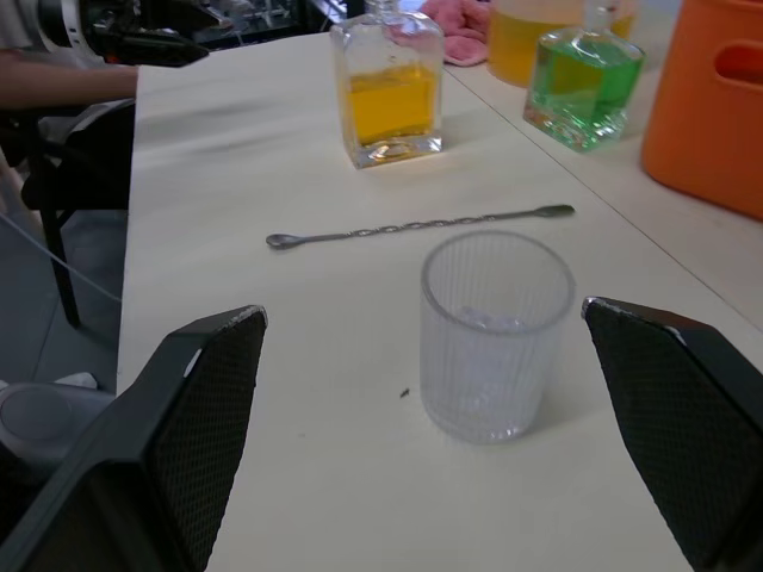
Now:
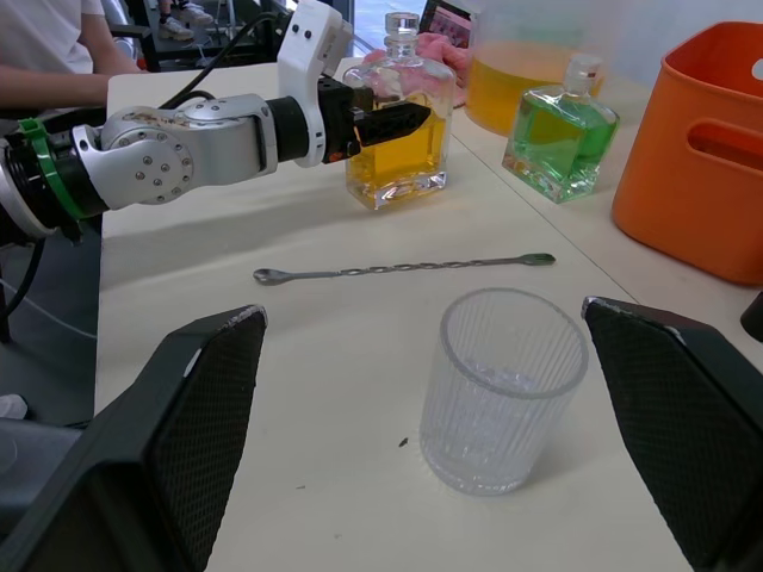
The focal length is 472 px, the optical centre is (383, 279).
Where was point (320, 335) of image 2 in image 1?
[327, 295]
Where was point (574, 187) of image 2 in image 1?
[599, 135]
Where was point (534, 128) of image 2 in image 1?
[554, 76]
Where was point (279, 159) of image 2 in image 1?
moved
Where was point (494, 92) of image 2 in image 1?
[514, 43]
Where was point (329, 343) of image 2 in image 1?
[336, 302]
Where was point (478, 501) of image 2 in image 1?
[477, 448]
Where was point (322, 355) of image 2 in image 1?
[329, 313]
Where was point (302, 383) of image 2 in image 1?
[308, 340]
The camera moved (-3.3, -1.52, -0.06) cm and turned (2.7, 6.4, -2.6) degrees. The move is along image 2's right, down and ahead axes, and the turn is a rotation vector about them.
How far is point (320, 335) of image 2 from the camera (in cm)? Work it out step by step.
Same point in image 1: (327, 295)
Lens distortion: small
Corrected for the turn = (327, 295) rotated by (-2.7, -6.4, 2.6) degrees = (271, 314)
Shift in x = 271 - 320 = -49 px
Pixels from centre = 271 - 383 = -112 px
Depth = (focal length × move right - pixels from centre × move ahead) / shift = (472 × (-3.3) - (-112) × (-0.06)) / (-49) = (-1557.6 - 6.72) / (-49) = -1564.32 / (-49) = 31.9 cm
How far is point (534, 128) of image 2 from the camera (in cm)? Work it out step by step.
Same point in image 1: (554, 76)
Lens distortion: small
Corrected for the turn = (554, 76) rotated by (-2.7, -6.4, 2.6) degrees = (502, 114)
Shift in x = 502 - 534 = -32 px
Pixels from centre = 502 - 383 = 119 px
Depth = (focal length × move right - pixels from centre × move ahead) / shift = (472 × (-3.3) - 119 × (-0.06)) / (-32) = (-1557.6 - (-7.14)) / (-32) = -1550.46 / (-32) = 48.5 cm
